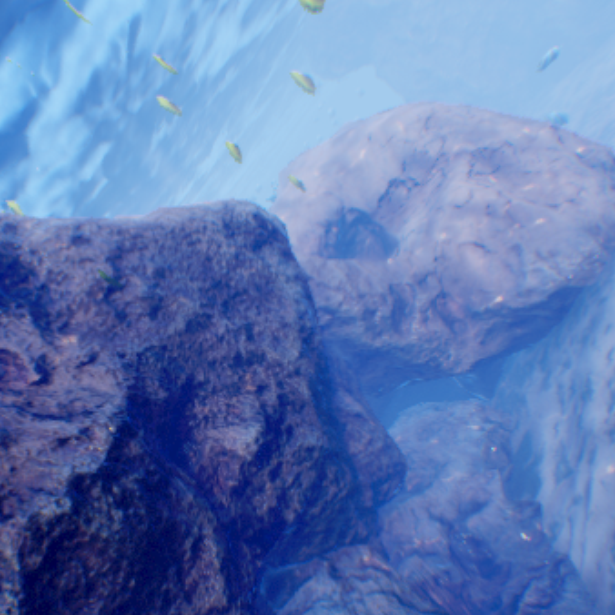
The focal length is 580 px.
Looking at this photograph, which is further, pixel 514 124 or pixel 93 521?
pixel 514 124

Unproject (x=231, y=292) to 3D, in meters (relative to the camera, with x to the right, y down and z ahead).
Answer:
(-0.97, -0.15, 7.26)

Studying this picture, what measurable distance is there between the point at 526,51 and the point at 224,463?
1390 inches

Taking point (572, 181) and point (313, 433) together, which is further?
point (572, 181)

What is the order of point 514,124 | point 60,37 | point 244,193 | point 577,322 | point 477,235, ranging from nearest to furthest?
1. point 577,322
2. point 477,235
3. point 514,124
4. point 60,37
5. point 244,193

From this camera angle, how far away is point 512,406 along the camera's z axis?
1144 centimetres

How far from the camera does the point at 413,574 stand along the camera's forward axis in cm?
814

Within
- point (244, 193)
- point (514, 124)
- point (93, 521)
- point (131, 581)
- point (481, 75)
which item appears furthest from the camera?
point (244, 193)

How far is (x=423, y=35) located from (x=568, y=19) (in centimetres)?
723

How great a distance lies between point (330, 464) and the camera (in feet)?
23.2

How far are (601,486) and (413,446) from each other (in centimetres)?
435

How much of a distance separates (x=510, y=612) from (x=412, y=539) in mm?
1898

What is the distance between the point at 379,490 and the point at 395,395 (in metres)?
5.36

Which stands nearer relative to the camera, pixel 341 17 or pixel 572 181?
pixel 572 181

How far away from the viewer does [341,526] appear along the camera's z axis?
7.31 metres

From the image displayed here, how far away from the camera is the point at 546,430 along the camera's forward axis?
9682mm

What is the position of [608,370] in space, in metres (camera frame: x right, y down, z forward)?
(3.91, 0.93, 8.44)

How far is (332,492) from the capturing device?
22.7ft

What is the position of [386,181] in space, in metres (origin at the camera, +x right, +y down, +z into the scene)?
(1.49, -2.45, 12.82)

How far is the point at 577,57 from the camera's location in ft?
105

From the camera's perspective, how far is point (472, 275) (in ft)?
35.5

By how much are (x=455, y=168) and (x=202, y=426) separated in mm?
7935

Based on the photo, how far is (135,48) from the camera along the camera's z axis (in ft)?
58.3
